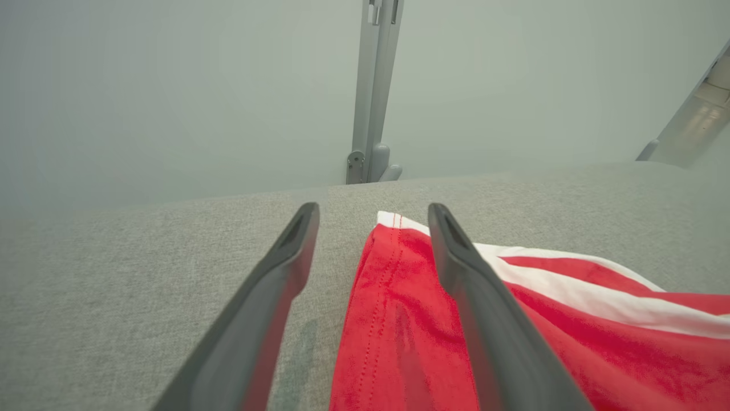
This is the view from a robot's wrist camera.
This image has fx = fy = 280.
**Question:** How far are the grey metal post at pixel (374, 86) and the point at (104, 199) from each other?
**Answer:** 20.6 inches.

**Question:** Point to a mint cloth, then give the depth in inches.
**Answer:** Not visible.

